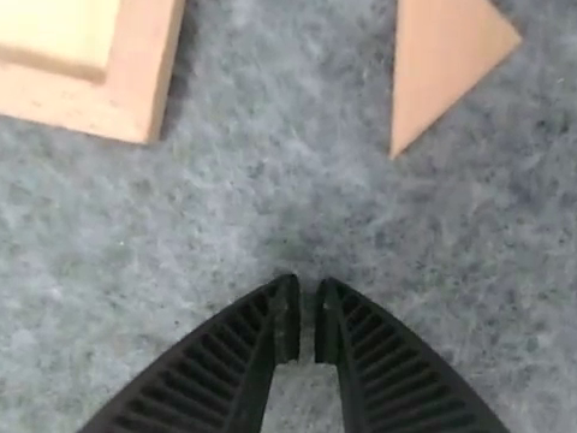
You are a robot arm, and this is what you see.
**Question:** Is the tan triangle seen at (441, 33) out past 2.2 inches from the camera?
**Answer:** yes

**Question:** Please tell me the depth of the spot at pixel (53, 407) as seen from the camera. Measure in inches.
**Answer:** 4.9 inches

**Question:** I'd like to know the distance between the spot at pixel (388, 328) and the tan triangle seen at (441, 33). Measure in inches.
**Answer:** 2.4 inches

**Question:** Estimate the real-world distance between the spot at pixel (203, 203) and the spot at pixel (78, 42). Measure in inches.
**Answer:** 1.6 inches

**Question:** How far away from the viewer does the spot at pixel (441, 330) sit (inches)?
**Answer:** 4.9 inches

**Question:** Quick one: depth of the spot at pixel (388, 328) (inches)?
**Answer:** 4.2 inches

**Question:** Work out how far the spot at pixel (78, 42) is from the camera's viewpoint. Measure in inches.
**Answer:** 4.4 inches

